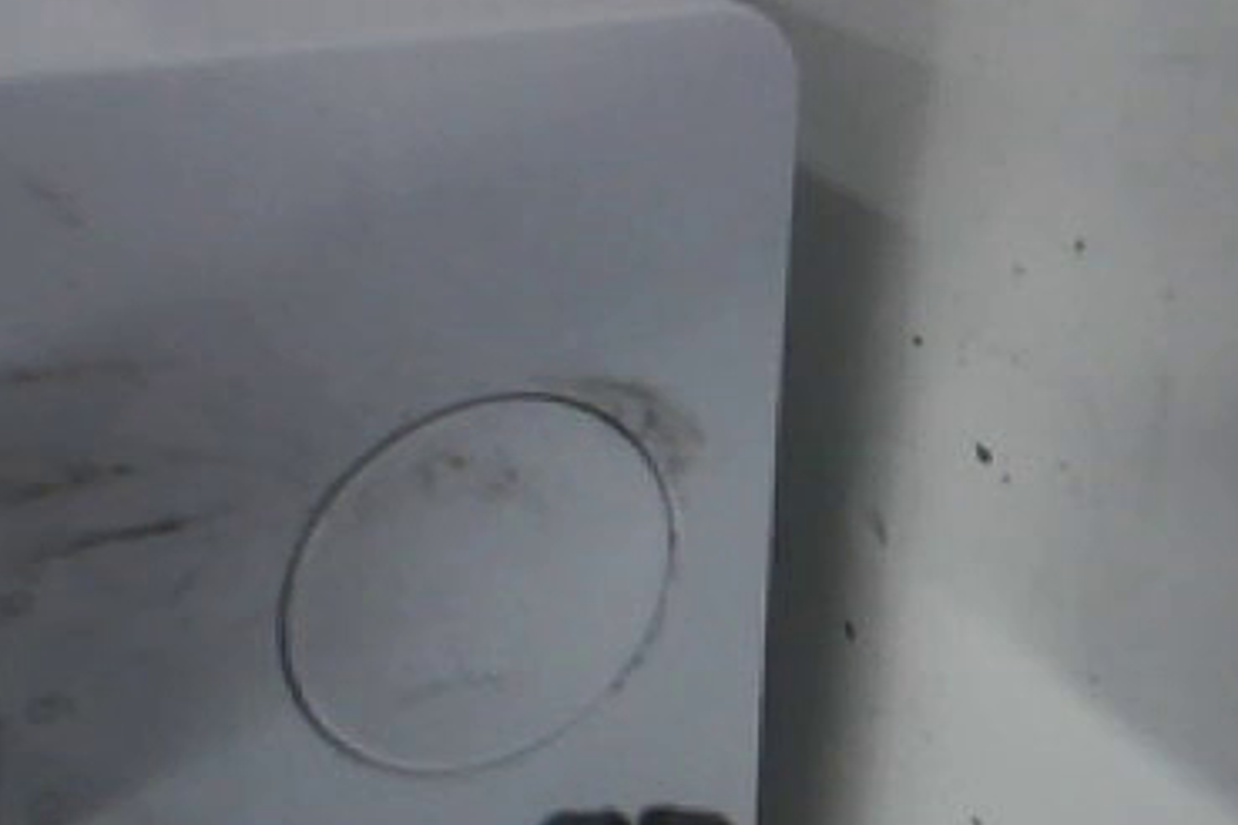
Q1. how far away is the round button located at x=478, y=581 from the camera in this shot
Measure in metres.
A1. 0.139 metres.

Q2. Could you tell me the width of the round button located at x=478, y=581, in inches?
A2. 1.4 inches.

